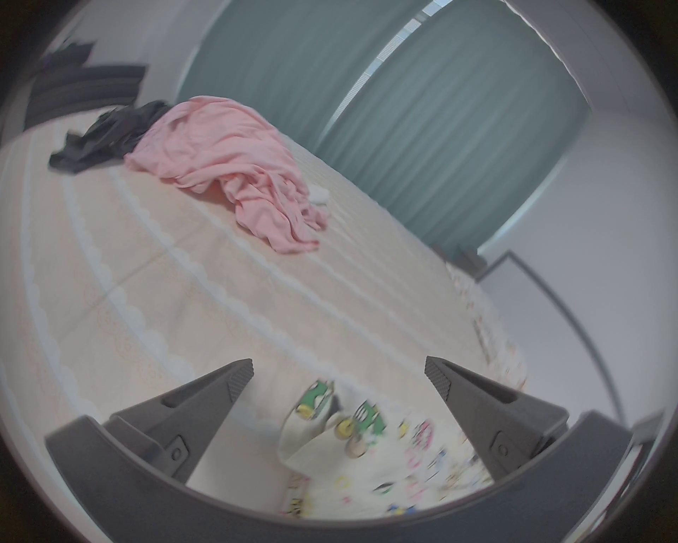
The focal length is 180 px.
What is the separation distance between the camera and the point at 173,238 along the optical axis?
0.161m

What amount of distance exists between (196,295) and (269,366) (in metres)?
0.095

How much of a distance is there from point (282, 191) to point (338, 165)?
119.7 centimetres

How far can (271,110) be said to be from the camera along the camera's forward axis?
1066mm

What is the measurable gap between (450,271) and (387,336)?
3.179 ft

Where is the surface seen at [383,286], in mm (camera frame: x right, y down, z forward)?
(96, 32, 380)

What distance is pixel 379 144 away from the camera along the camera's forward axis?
3.760 feet

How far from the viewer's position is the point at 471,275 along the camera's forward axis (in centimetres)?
130.4

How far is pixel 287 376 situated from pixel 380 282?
0.932 feet

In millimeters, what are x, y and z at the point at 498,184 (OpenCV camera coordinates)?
(1316, -716, 1106)

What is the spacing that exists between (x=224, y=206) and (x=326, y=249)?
0.190 meters

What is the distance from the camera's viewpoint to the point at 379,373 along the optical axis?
212 mm

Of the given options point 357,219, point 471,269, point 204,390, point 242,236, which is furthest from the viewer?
point 471,269

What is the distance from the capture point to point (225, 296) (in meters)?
0.164

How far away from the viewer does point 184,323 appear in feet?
0.403

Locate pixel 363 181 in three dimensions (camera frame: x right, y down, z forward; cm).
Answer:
(19.5, -69.2, 131.4)

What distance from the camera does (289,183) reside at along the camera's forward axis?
1.012 feet

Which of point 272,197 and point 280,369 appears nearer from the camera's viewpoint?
point 280,369

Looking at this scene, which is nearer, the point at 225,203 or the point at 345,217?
the point at 225,203

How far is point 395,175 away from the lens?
125.6 centimetres

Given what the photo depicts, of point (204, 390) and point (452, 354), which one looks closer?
point (204, 390)

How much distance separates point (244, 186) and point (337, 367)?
0.274 meters

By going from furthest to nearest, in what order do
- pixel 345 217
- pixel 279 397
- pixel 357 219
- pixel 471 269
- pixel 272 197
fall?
1. pixel 471 269
2. pixel 357 219
3. pixel 345 217
4. pixel 272 197
5. pixel 279 397
